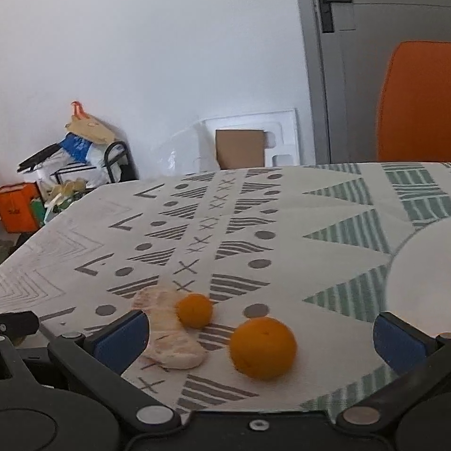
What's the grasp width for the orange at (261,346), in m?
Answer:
0.04 metres
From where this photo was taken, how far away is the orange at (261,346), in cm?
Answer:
19 centimetres
